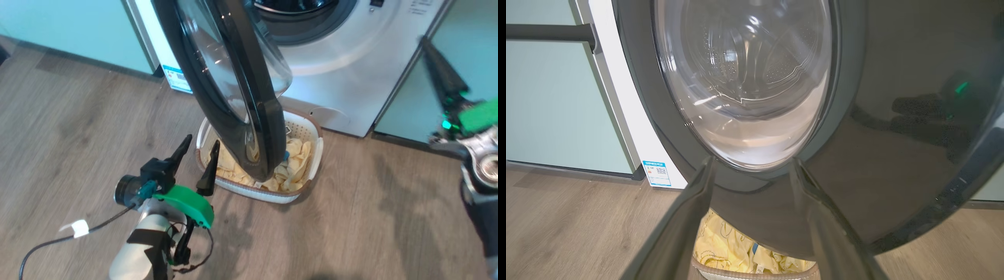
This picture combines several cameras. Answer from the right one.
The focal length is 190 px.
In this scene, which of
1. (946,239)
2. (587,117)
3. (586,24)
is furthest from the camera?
(946,239)

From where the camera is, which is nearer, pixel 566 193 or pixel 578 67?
pixel 578 67

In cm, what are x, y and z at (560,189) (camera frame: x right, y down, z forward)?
(-68.4, 18.7, 63.7)

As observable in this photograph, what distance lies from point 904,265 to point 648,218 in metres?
0.77

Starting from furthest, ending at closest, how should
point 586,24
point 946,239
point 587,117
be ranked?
1. point 946,239
2. point 587,117
3. point 586,24

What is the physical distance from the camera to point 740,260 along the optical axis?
0.44 metres

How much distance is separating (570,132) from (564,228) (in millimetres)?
294

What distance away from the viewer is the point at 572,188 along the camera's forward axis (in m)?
0.64

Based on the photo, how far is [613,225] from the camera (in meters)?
0.55

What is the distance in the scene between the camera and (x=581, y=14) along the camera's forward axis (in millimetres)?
334

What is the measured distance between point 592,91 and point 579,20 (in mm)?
148

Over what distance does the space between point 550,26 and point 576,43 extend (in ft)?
0.18

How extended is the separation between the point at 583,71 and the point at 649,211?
16.96 inches

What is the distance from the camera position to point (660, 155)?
0.54 m

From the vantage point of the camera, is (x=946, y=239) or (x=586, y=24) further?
(x=946, y=239)

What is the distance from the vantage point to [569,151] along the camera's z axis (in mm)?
543

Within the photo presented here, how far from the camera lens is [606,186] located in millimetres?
661

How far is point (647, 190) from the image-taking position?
25.92 inches

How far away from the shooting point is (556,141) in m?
0.52

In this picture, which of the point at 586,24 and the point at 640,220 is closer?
the point at 586,24

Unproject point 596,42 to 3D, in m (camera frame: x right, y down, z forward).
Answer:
(-0.316, -0.188, 0.364)

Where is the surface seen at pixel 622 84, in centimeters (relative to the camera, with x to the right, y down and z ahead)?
(-29.1, -11.4, 41.3)

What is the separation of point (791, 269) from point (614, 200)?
1.932ft
